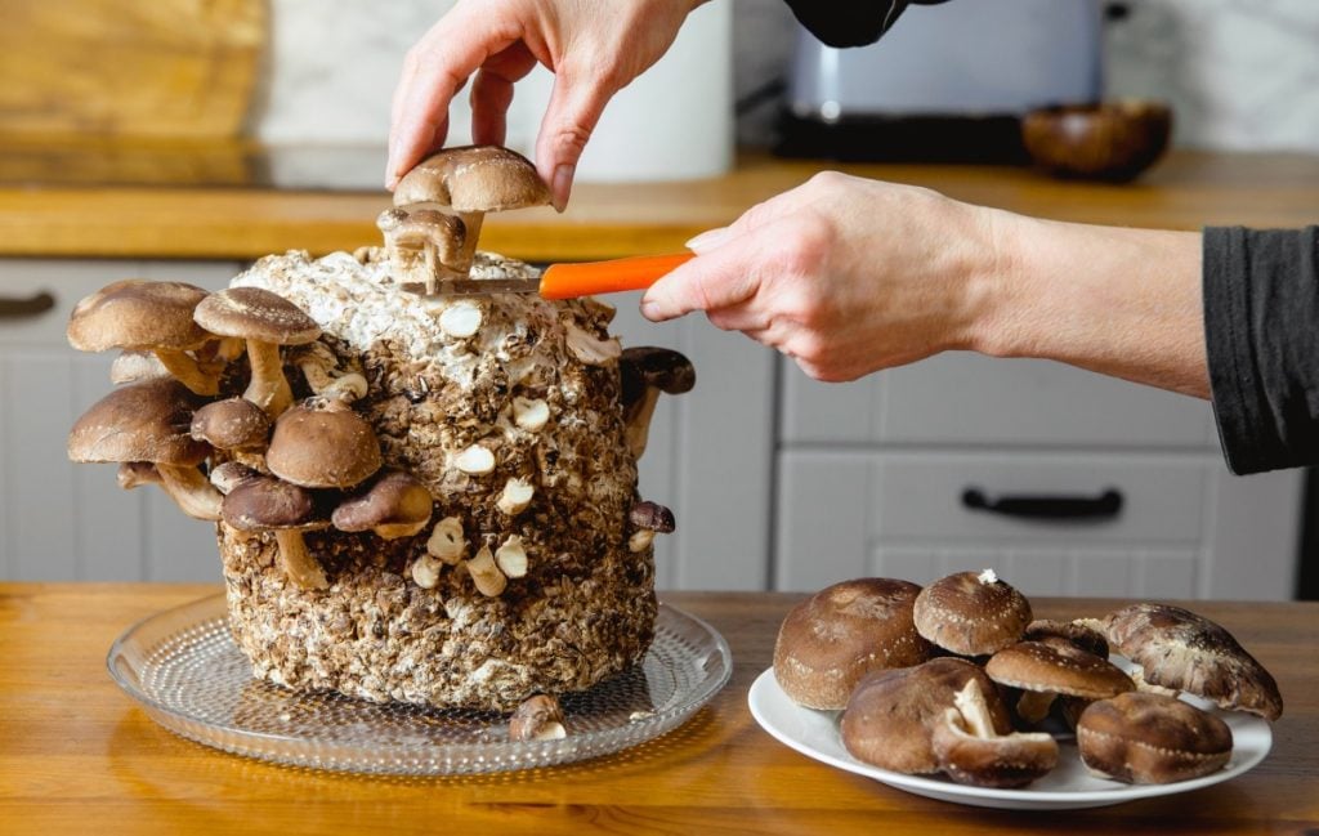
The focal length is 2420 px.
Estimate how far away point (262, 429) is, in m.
0.992
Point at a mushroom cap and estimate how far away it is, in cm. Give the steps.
Pixel: (1193, 657)
Opposite edges: (1108, 615), (1281, 703)
Span in the image = sqrt((1281 - 1108)^2 + (703 - 615)^2) = 194 px
True span: about 7.8 cm
Depth = focal length * true span / span in the image = 2420 * 7.8 / 194 = 97.3 cm
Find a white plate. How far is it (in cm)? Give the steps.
Pixel: (1036, 795)
Opposite edges: (763, 728), (1261, 760)
Span in the image = sqrt((1261 - 763)^2 + (760 - 728)^2) = 499 px
True span: about 19.7 cm
Depth = focal length * true span / span in the image = 2420 * 19.7 / 499 = 95.5 cm
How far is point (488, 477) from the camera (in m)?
1.048
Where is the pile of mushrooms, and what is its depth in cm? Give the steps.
Pixel: (1015, 680)
Opposite edges: (774, 657), (1281, 709)
Span in the image = sqrt((1281 - 774)^2 + (709 - 657)^2) = 510 px
True span: about 20.1 cm
Depth = focal length * true span / span in the image = 2420 * 20.1 / 510 = 95.4 cm
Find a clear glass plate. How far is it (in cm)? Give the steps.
Pixel: (397, 737)
Opposite edges: (112, 674), (698, 706)
Span in the image = sqrt((698 - 112)^2 + (706 - 674)^2) = 587 px
True span: about 25.4 cm
Depth = focal length * true span / span in the image = 2420 * 25.4 / 587 = 104.7 cm
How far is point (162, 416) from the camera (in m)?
1.008
